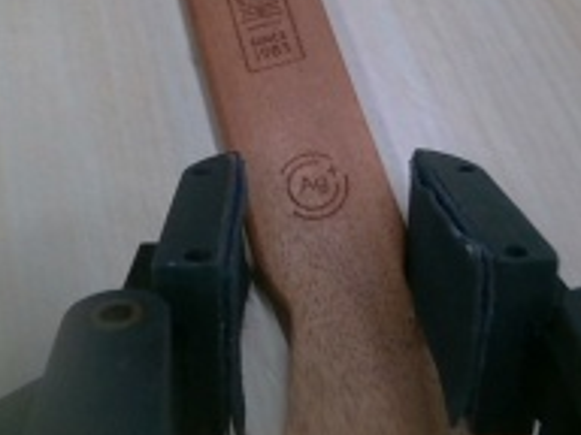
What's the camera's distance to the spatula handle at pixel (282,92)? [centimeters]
10.2 centimeters

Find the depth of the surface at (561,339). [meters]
0.069 meters

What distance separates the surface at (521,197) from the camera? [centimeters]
11.7 centimeters

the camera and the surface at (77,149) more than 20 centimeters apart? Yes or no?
no

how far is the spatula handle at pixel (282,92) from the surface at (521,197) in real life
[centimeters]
4.7 centimeters

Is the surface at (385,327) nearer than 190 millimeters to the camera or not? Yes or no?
yes

